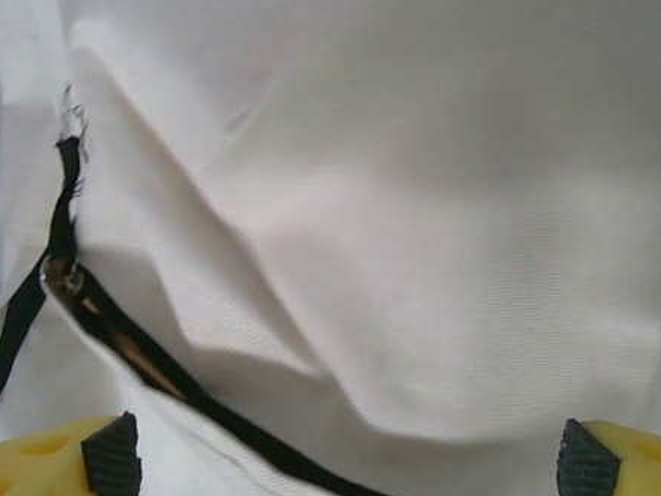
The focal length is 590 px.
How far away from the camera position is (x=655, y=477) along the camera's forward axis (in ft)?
0.234

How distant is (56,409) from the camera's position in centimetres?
26.9

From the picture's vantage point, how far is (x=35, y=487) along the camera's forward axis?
69mm

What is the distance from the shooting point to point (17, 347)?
27.5 cm

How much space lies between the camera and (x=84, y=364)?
0.267 metres

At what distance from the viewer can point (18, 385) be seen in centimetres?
27.3

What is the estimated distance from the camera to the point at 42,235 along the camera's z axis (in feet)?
0.916

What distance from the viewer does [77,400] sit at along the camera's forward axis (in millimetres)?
267

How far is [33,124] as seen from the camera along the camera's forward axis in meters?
0.274
